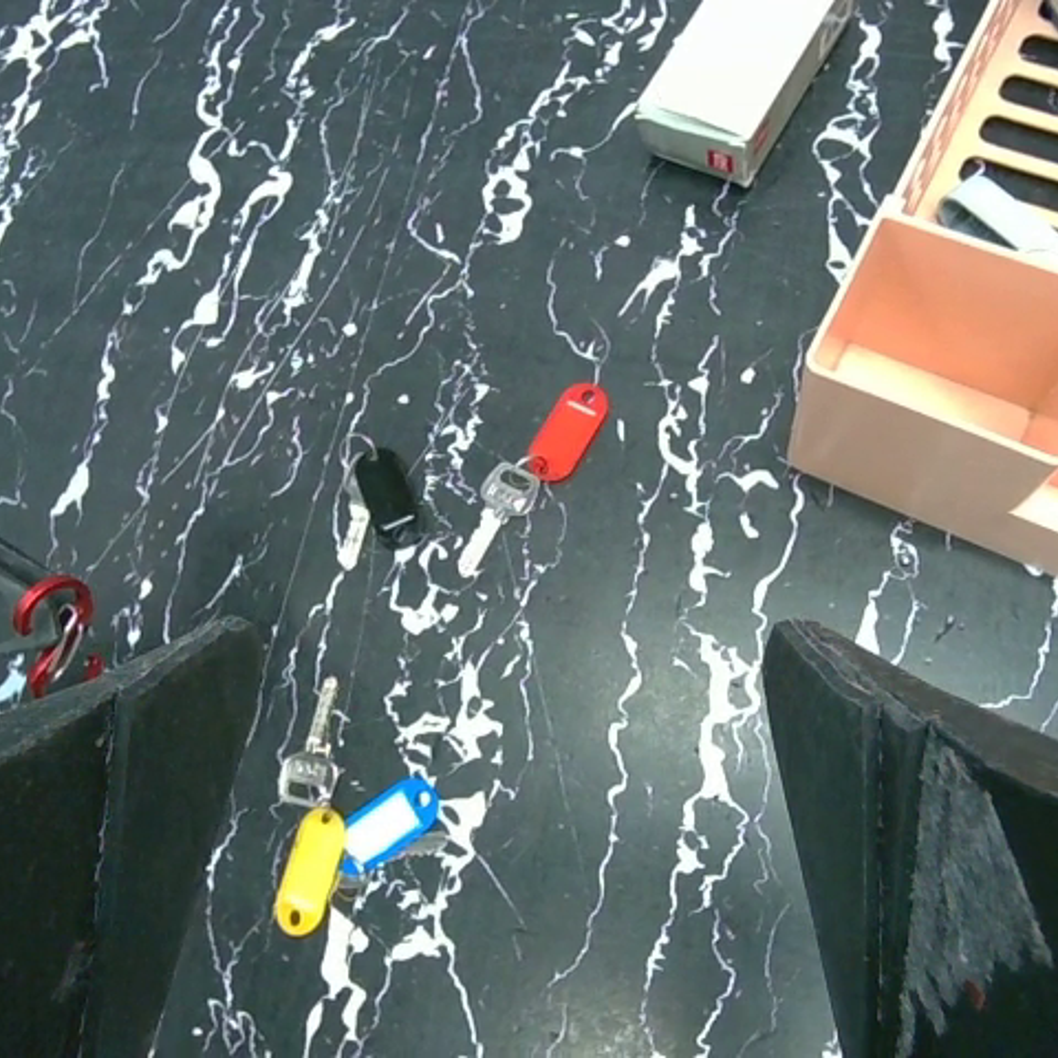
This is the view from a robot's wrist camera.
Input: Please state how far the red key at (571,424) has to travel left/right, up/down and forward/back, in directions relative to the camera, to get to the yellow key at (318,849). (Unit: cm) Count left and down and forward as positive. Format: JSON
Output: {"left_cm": 10, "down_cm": 17, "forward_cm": -4}
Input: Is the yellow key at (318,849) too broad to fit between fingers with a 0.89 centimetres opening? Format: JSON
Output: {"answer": true}
